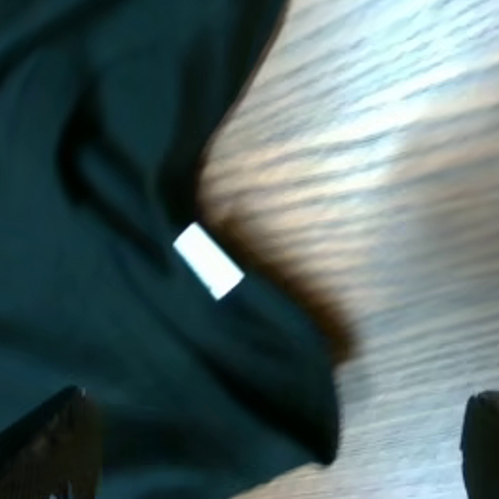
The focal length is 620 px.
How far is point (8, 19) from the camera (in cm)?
23.9
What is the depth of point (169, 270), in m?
0.246
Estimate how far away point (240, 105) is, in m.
0.227
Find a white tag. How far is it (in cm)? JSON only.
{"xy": [211, 264], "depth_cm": 23.9}
